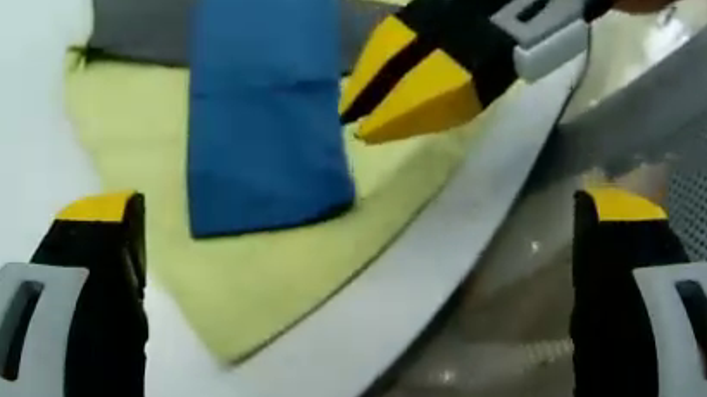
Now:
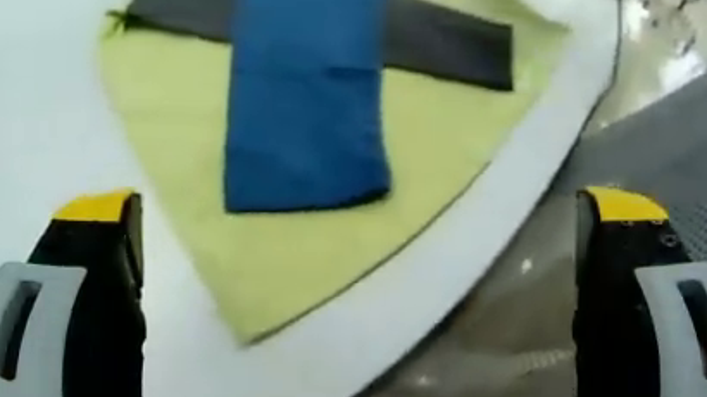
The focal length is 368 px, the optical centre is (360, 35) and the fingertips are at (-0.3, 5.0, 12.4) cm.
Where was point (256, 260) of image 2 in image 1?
[227, 283]
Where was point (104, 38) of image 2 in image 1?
[67, 74]
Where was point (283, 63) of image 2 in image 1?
[242, 81]
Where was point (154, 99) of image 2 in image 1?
[117, 130]
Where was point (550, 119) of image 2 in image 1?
[526, 106]
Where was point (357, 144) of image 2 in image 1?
[320, 157]
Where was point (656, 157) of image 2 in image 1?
[642, 133]
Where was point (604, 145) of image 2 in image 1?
[588, 126]
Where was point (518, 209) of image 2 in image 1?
[498, 207]
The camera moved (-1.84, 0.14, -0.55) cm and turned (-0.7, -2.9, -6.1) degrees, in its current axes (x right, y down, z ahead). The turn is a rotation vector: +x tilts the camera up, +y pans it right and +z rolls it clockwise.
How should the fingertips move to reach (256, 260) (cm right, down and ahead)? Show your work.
Same point in image 1: (227, 283)
Lens distortion: too large to triangulate
Depth ≈ 14.8 cm
Right of the camera ≈ -5.0 cm
Down from the camera ≈ 10.8 cm
Offset = (right, down, depth) - fingertips = (-5.0, 10.8, 14.8) - (-0.3, 5.0, 12.4) = (-4.7, 5.8, 2.4) cm
Between the fingers? no
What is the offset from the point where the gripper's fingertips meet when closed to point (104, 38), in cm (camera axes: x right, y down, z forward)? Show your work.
Same point in image 1: (67, 74)
Lens distortion: too large to triangulate
Depth ≈ 22.7 cm
Right of the camera ≈ -19.1 cm
Down from the camera ≈ 0.3 cm
Offset = (right, down, depth) - fingertips = (-19.1, 0.3, 22.7) - (-0.3, 5.0, 12.4) = (-18.8, -4.7, 10.3) cm
Between the fingers? no
